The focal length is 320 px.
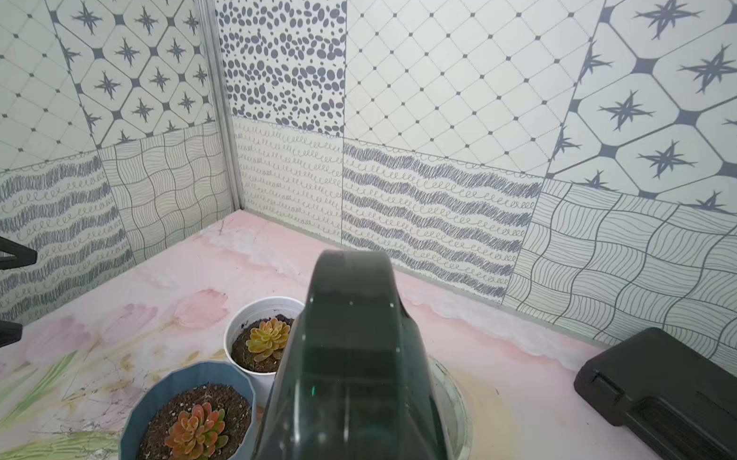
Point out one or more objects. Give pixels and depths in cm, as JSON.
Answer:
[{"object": "can", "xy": [355, 397], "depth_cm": 6.4}]

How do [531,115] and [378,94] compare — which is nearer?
[531,115]

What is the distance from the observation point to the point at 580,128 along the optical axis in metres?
0.537

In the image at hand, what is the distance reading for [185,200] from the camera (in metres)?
0.846

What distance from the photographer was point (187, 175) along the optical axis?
2.740 ft

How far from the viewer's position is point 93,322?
0.569 metres

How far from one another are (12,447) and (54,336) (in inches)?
7.88

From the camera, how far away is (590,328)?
2.160 ft

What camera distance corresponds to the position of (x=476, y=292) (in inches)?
29.10

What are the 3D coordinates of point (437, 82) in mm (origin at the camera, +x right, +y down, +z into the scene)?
(123, -254, 602)

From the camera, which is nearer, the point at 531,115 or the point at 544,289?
the point at 531,115

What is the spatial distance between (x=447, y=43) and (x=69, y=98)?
28.29 inches

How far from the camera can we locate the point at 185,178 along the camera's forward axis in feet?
2.738

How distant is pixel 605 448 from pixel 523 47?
1.845 ft

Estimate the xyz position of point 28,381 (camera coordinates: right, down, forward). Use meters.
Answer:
(-0.554, 0.231, 0.462)

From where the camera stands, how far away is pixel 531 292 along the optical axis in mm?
683

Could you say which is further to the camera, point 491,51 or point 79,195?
point 79,195

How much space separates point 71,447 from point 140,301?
27.5 centimetres
